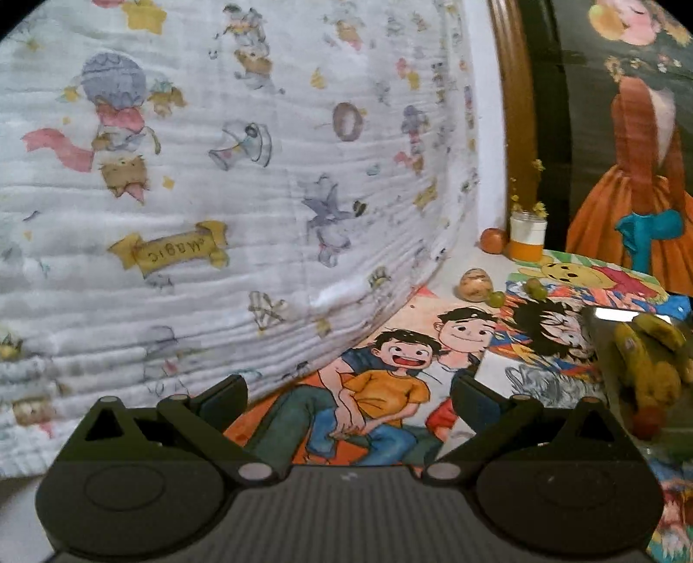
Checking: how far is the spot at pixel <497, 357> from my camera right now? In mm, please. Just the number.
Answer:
322
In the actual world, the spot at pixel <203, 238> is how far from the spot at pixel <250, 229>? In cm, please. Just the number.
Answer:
3.4
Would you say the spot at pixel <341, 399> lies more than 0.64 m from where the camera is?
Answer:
nope
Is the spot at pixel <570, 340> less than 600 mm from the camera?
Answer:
yep
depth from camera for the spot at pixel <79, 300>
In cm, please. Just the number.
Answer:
12.4
